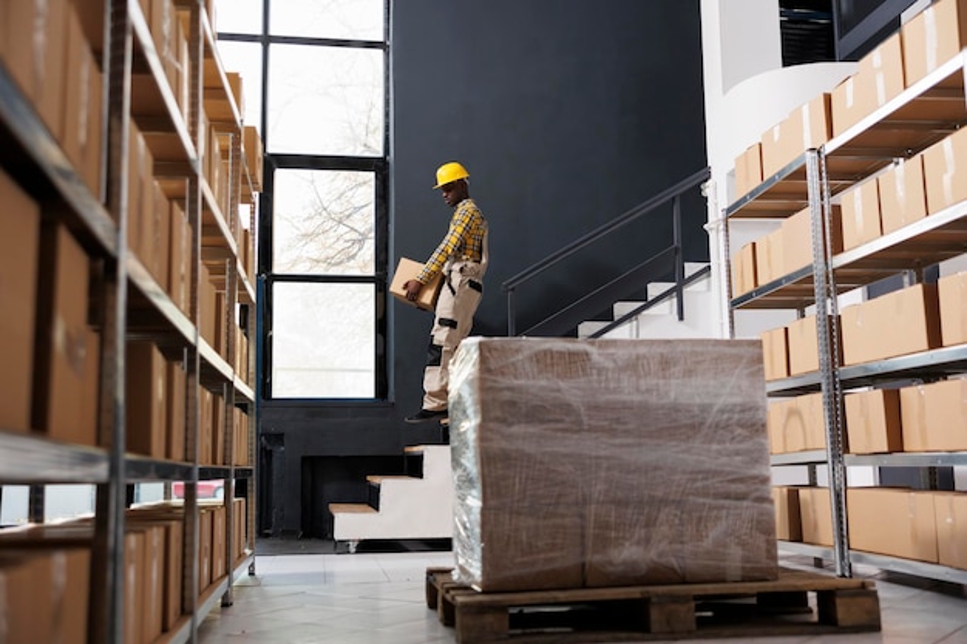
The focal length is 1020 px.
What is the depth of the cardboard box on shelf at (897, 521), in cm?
404.7
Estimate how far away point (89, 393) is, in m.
1.910
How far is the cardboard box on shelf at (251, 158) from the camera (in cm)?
519.5
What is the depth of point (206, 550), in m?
3.662
